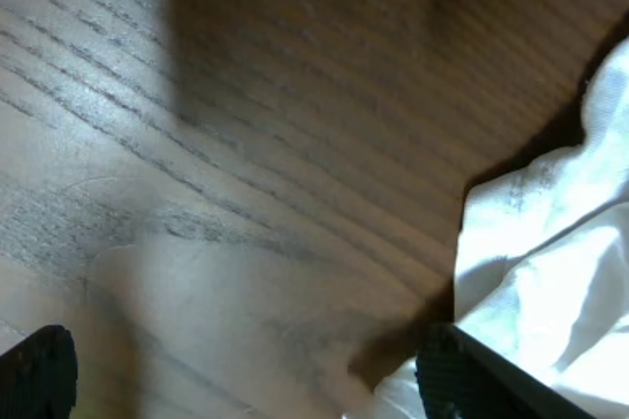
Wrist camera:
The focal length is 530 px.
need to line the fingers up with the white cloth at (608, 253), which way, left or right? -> Right
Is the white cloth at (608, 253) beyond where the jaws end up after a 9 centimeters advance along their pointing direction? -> No
